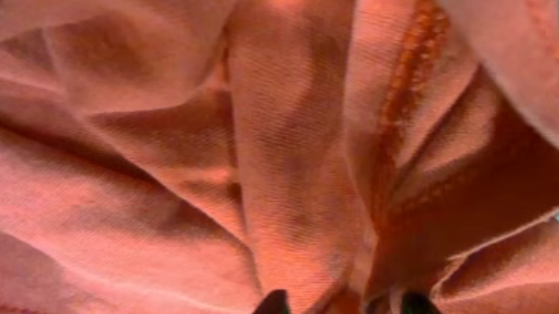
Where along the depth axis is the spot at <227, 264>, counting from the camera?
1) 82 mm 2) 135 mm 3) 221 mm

2

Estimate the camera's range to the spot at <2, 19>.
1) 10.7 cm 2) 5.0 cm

1

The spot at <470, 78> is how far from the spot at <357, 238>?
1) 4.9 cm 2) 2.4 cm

1

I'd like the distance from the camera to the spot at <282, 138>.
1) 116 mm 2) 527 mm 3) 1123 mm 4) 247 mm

1

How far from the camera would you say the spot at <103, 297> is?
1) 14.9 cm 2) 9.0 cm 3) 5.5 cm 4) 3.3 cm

1

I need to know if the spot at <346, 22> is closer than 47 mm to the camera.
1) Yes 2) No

2

